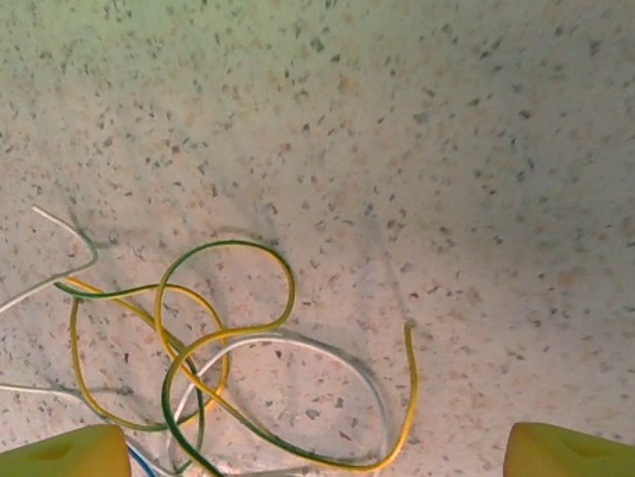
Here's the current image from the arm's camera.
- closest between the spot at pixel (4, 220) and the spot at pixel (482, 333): The spot at pixel (482, 333).
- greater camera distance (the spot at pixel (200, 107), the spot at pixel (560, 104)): The spot at pixel (200, 107).
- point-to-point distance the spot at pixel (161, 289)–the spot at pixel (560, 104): 5.0 inches.
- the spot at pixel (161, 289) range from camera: 6.7 inches.
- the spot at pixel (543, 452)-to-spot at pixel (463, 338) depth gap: 2.9 inches.
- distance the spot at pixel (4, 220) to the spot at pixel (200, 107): 3.8 inches.
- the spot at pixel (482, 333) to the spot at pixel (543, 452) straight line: 2.8 inches.
